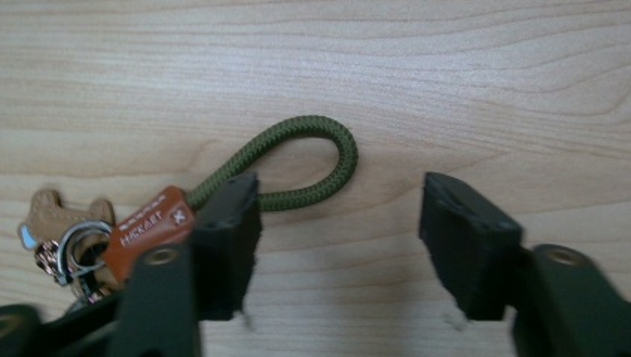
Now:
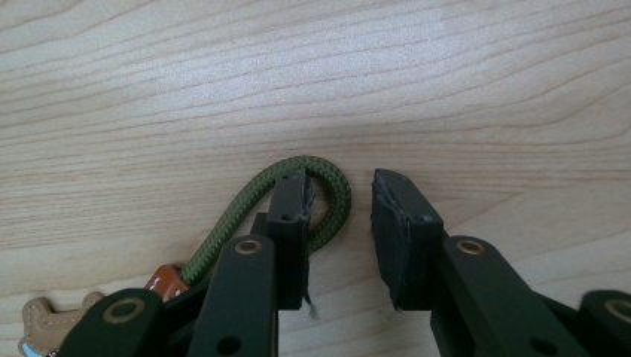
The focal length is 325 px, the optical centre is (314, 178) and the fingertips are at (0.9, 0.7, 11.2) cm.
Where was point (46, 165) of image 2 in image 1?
[80, 55]
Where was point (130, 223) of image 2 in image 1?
[144, 123]
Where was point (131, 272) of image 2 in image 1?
[135, 170]
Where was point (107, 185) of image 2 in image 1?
[132, 83]
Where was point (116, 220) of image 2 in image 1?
[133, 118]
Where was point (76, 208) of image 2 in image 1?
[99, 100]
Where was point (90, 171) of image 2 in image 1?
[118, 67]
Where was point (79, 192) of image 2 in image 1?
[104, 85]
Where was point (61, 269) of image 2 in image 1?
[71, 156]
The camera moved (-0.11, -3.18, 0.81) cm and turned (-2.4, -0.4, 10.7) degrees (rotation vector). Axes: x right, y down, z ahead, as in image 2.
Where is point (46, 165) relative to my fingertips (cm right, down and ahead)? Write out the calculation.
Match in image 1: (80, 55)
Lens distortion: small
With the camera's turn undone = (80, 55) rotated by (2.4, 0.4, -10.7) degrees = (60, 86)
Shift in y = 86 - 165 = -79 px
Pixels from centre = 86 - 178 = -92 px
Depth = (focal length × move down - pixels from centre × move ahead) / shift = (325 × (-3.18) - (-92) × 0.81) / (-79) = (-1033.5 - (-74.52)) / (-79) = -958.98 / (-79) = 12.1 cm
Right of the camera = (x - centre x) × depth / focal length = (46 - 314) × 12.1 / 325 = -10.0 cm
Down from the camera = (y - centre y) × depth / focal length = (165 - 178) × 12.1 / 325 = -0.5 cm
From the fingertips = (right, down, depth) - fingertips = (-10.0, -0.5, 12.1) - (0.9, 0.7, 11.2) = (-10.9, -1.2, 0.9) cm
Between the fingers? no
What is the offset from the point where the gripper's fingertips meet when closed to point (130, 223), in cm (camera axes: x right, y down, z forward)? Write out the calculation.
Match in image 1: (144, 123)
Lens distortion: small
With the camera's turn undone = (144, 123) rotated by (2.4, 0.4, -10.7) degrees = (137, 142)
Shift in y = 142 - 223 = -81 px
Pixels from centre = 142 - 178 = -36 px
Depth = (focal length × move down - pixels from centre × move ahead) / shift = (325 × (-3.18) - (-36) × 0.81) / (-81) = (-1033.5 - (-29.16)) / (-81) = -1004.34 / (-81) = 12.4 cm
Right of the camera ≈ -7.2 cm
Down from the camera ≈ 1.8 cm
From the fingertips = (right, down, depth) - fingertips = (-7.2, 1.8, 12.4) - (0.9, 0.7, 11.2) = (-8.1, 1.1, 1.2) cm
Between the fingers? no
